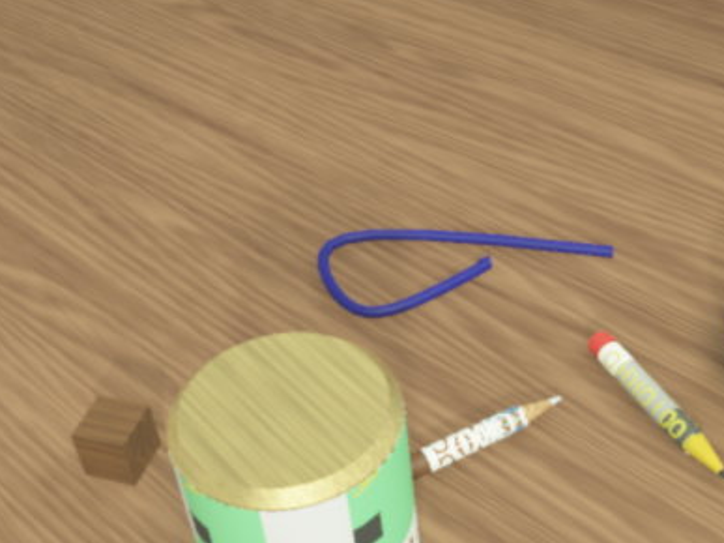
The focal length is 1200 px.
The can located at x=302, y=508 is at a depth of 34.2 cm.
As far as I can tell, the spot at x=264, y=476 is 34.6 cm from the camera.
Measured in 3D, the distance from the block located at x=116, y=439 to the pen located at x=655, y=401 is 21.7 cm.
Looking through the camera, the block located at x=116, y=439 is about 48.1 cm away.
